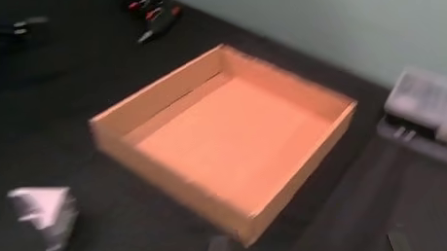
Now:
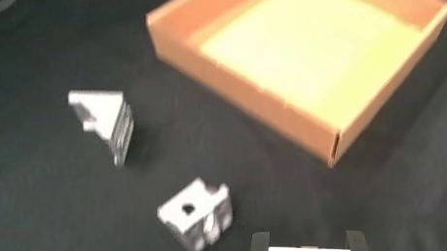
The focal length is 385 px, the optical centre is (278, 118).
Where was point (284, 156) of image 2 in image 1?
[208, 239]
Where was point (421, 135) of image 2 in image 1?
[327, 217]
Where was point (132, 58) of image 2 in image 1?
[76, 152]
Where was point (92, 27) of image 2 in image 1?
[39, 123]
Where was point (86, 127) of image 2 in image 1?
[22, 219]
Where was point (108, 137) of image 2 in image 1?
[44, 228]
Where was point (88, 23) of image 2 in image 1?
[36, 119]
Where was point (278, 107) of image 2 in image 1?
[202, 196]
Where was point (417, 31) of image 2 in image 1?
[327, 126]
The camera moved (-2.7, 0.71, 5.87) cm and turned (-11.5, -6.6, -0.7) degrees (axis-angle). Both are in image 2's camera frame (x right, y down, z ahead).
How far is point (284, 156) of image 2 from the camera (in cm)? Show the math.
In image 1: (208, 239)
Lens distortion: small
With the camera's turn undone = (208, 239) rotated by (11.5, 6.6, 0.7) degrees = (254, 156)
Parallax in x = 254 - 284 = -30 px
Pixels from centre = 254 - 278 = -24 px
Depth = (focal length × move right - pixels from centre × move ahead) / parallax = (385 × (-2.7) - (-24) × 5.87) / (-30) = (-1039.5 - (-140.88)) / (-30) = -898.62 / (-30) = 30.0 cm
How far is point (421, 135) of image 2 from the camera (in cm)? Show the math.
In image 1: (327, 217)
Lens distortion: small
With the camera's turn undone = (327, 217) rotated by (11.5, 6.6, 0.7) degrees = (370, 140)
Parallax in x = 370 - 421 = -51 px
Pixels from centre = 370 - 278 = 92 px
Depth = (focal length × move right - pixels from centre × move ahead) / parallax = (385 × (-2.7) - 92 × 5.87) / (-51) = (-1039.5 - 540.04) / (-51) = -1579.54 / (-51) = 31.0 cm
